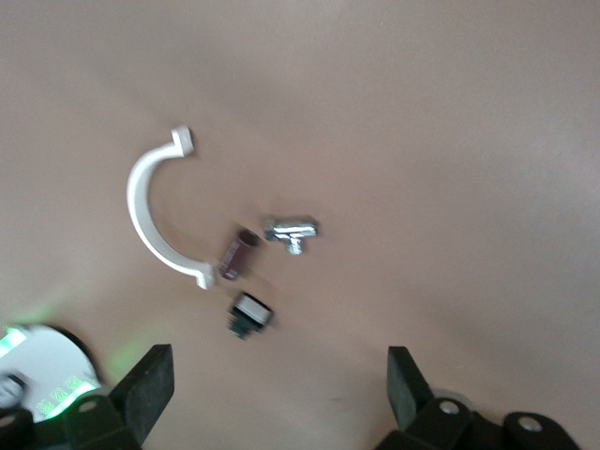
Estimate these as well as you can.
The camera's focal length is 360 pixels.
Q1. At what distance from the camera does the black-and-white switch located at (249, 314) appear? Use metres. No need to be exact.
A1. About 0.46 metres.

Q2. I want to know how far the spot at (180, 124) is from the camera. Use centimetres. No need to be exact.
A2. About 41 centimetres.

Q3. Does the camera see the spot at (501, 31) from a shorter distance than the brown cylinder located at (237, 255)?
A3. Yes.

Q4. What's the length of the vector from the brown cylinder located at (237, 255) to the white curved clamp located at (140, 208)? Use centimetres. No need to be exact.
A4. About 14 centimetres.

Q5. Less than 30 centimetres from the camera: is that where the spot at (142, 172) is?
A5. No.

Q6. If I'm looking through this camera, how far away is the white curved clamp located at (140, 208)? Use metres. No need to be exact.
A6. About 0.46 metres.

